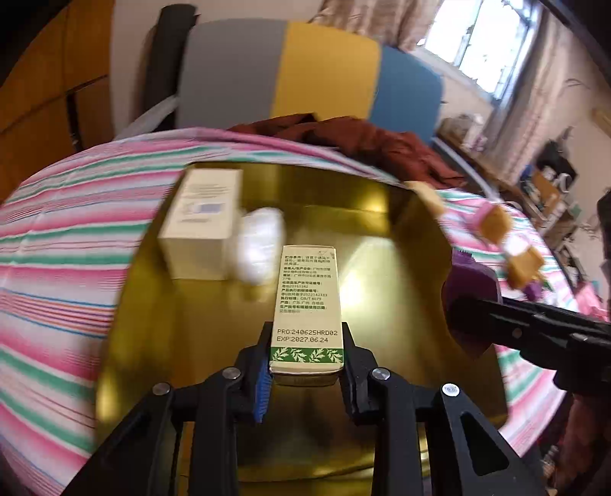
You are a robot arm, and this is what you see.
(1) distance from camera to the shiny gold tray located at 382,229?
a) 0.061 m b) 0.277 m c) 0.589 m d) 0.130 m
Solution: b)
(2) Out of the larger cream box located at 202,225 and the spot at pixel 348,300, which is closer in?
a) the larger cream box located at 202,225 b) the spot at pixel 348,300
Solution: a)
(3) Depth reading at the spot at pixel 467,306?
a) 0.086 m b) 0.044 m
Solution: a)
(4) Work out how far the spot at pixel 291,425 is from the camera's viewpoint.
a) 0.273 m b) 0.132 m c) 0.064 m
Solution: b)
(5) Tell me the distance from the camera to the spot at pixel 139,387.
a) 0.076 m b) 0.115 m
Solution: b)
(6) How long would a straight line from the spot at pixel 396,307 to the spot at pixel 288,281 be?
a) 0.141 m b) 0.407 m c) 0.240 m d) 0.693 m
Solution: a)
